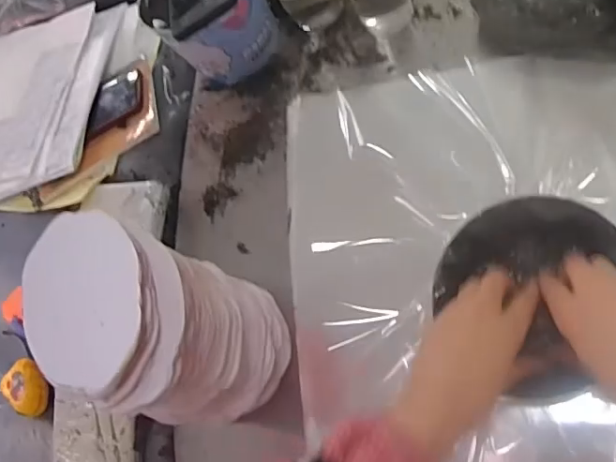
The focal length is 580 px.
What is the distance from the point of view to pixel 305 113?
621 millimetres

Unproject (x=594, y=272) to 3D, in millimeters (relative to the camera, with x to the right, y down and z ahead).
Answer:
(209, 35, 388)

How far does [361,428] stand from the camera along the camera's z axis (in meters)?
0.369

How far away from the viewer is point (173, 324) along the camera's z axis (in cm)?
39.5

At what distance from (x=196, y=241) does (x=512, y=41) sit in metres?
0.418

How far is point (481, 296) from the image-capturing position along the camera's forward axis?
0.413 metres

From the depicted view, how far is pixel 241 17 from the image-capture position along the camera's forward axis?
619 millimetres

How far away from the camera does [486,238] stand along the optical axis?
0.472 meters

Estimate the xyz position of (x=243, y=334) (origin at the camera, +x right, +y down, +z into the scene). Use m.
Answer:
(-0.058, 0.087, 0.484)

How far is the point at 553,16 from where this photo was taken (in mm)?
521

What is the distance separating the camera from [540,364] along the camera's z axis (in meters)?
0.418

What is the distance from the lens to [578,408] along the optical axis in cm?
39.0

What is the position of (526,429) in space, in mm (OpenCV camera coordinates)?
(149, 152, 386)
